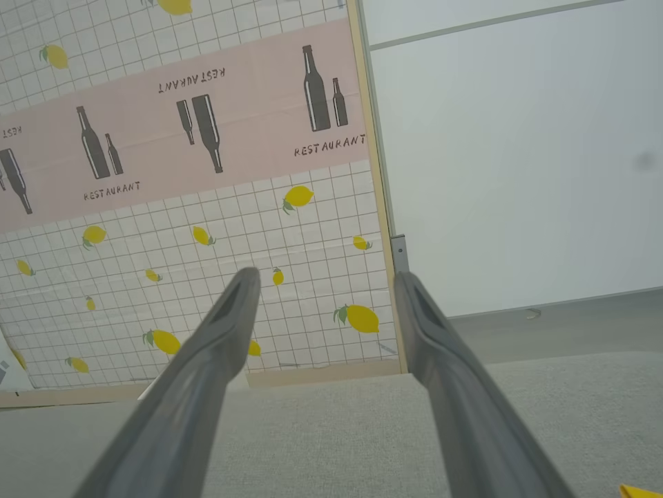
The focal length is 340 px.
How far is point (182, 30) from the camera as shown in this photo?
767 mm

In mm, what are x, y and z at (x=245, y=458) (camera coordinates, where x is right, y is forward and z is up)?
(-85, 335, -209)

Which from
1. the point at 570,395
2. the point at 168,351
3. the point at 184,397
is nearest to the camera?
the point at 184,397

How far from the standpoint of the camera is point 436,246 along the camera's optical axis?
1.051 m

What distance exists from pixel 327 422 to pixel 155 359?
0.853 meters

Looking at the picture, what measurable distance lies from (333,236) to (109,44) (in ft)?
2.352

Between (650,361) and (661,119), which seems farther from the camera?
(661,119)

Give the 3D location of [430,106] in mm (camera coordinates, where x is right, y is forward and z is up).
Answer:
(273, 949, 389)

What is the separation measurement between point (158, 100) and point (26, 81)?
1.207ft

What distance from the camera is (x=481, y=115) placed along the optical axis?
37.22 inches

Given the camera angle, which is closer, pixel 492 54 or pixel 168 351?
pixel 492 54

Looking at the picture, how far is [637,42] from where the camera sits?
87.2cm

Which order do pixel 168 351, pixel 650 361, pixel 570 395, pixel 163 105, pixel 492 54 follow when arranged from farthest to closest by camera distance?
pixel 168 351 → pixel 492 54 → pixel 163 105 → pixel 650 361 → pixel 570 395

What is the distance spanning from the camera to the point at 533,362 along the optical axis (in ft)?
1.422

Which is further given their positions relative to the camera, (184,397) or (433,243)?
(433,243)

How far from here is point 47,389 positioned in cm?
109.7

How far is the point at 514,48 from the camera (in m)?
0.897

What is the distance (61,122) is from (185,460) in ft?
3.586

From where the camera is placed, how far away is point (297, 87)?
78.9cm

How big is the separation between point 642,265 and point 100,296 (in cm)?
159.9

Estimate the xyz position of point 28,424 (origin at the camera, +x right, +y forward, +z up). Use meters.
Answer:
(-0.442, 0.464, -0.257)

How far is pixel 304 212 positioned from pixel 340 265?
0.543ft

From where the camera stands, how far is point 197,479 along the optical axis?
0.063 metres
